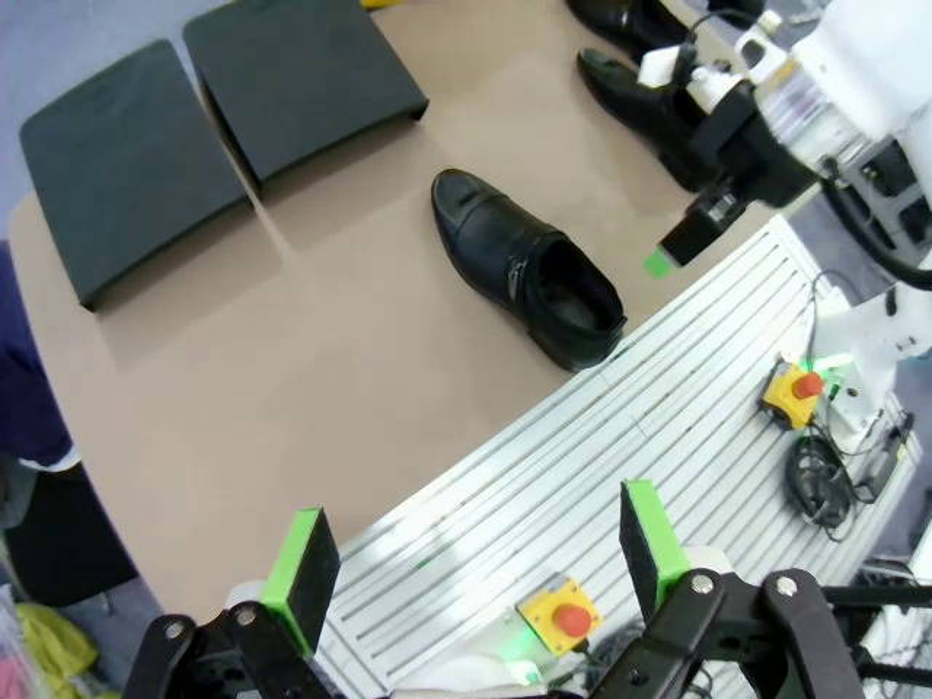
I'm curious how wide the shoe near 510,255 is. 3.8 inches
